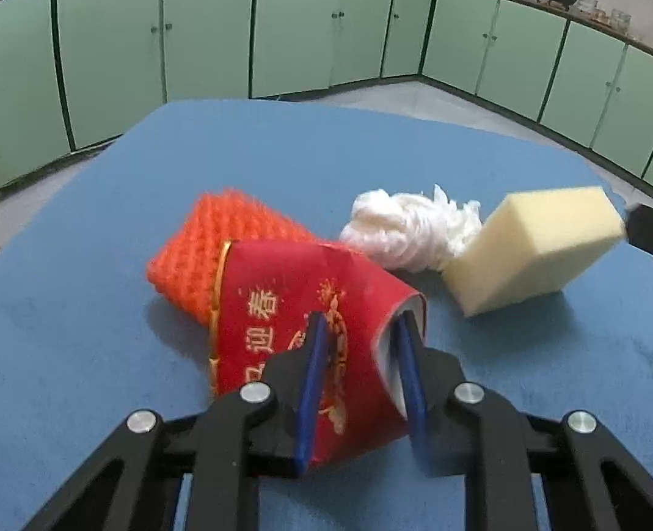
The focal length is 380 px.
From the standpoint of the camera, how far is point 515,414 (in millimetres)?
67

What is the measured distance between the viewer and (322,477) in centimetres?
14.2

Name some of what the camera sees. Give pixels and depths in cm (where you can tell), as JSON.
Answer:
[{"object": "yellow sponge block", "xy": [531, 248], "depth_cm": 15.2}, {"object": "white crumpled tissue", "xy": [409, 230], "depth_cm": 20.9}, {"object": "red paper cup", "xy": [293, 314], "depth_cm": 13.3}, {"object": "blue table", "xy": [54, 382]}]

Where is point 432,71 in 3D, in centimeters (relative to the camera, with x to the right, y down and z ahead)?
(72.9, -135.8, 230.3)

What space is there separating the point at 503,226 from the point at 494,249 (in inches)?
0.56

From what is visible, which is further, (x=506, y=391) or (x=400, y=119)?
(x=400, y=119)

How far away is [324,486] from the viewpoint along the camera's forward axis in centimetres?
13.9

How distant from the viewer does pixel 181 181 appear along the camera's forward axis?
11.67 inches

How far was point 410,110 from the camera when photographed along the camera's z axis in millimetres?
1920

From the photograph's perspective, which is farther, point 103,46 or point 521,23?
point 521,23

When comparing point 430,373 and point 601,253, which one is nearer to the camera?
point 430,373

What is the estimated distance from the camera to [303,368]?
9.1 cm

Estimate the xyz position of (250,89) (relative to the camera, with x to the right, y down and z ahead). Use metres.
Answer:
(-0.386, -0.838, 1.649)

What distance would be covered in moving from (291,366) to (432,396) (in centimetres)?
3.5

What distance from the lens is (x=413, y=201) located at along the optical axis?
0.21 meters

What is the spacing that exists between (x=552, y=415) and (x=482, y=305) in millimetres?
75

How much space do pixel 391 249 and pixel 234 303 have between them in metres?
0.10

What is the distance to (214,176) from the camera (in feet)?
1.00
